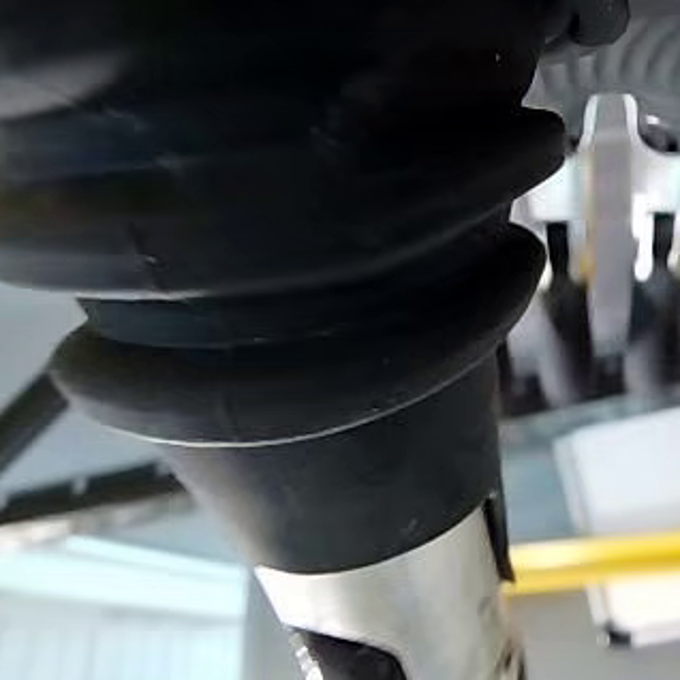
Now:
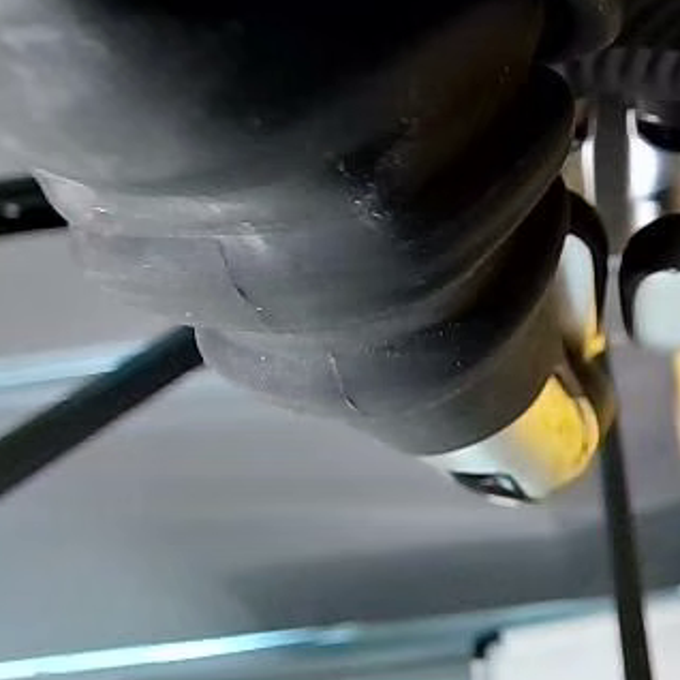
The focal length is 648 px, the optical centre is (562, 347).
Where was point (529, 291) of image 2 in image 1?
on the gripper
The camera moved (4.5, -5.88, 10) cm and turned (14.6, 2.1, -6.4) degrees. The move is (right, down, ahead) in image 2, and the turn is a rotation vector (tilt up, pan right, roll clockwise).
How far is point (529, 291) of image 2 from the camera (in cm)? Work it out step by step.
Same point in image 1: it moves with the camera, so can't triangulate
Depth by eye ≈ 7.6 cm
